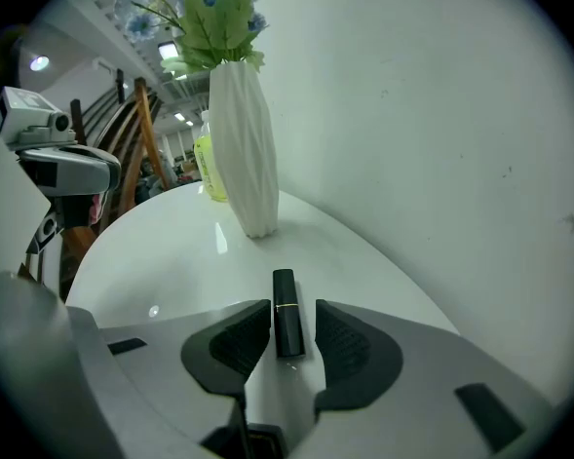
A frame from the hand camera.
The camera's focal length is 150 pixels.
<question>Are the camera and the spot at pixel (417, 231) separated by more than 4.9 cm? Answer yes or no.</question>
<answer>yes</answer>
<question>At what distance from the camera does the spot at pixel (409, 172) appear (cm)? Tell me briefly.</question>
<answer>11.1 cm from the camera.</answer>
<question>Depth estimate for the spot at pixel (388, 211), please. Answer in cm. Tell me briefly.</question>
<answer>Approximately 14.8 cm.</answer>
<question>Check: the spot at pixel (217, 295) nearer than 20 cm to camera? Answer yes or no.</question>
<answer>yes</answer>
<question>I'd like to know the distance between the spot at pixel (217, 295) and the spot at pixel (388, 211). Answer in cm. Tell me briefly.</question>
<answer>20.9 cm</answer>
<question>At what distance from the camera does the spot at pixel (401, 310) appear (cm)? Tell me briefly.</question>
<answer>10.6 cm, roughly.</answer>
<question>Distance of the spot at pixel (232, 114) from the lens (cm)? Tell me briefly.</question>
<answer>Looks like 11.4 cm.</answer>
